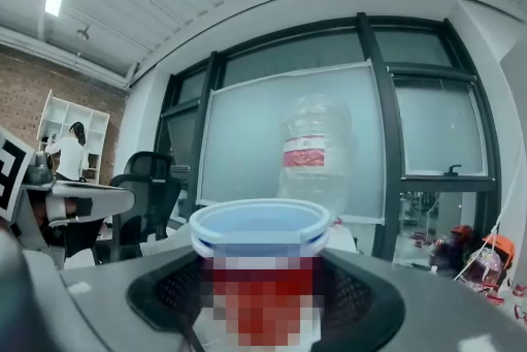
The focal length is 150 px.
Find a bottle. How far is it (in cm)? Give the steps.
Location: (318, 151)
Endpoints: (284, 153), (352, 159)
Span in pixels = sqrt((352 - 284)^2 + (159 - 153)^2) = 68 px
True span: about 22.8 cm
Distance from the camera = focal length * true span / span in pixels = 150 * 22.8 / 68 = 50.3 cm
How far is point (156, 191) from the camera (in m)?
0.814
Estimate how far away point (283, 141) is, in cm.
56.9
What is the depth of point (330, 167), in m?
0.451
